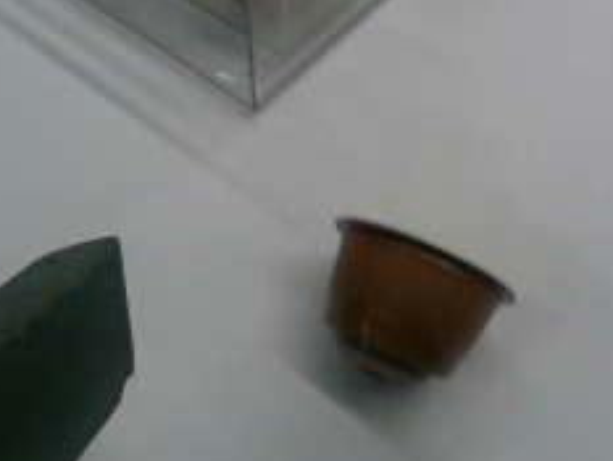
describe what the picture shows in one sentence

A brown coffee capsule lies on its side on a white surface, with a dark gripper finger at the left and the corner of a clear plastic container at the top.

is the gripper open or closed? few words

Can't tell, only one finger visible

What's the range from the camera to the brown coffee capsule @ [409, 301]? No need to be exact.

In this image, the depth of the brown coffee capsule @ [409, 301] is roughly 140 mm.

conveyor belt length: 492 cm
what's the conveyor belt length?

The conveyor belt is 492 cm long.

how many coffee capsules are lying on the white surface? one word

One

